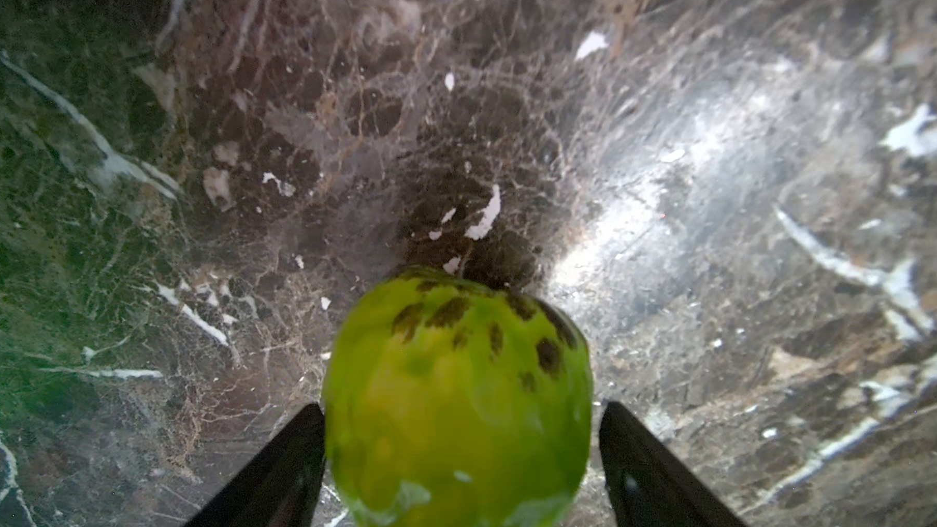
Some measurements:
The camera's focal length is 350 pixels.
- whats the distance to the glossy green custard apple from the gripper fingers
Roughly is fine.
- 3 cm
